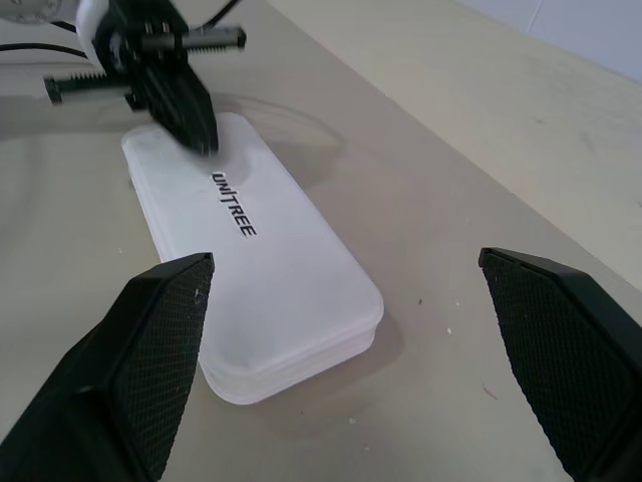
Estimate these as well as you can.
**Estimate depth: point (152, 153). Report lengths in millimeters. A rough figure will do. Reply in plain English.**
Around 253 mm.

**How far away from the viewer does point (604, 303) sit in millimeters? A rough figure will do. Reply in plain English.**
Somewhere near 67 mm.

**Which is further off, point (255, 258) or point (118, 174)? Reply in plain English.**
Point (118, 174) is further.

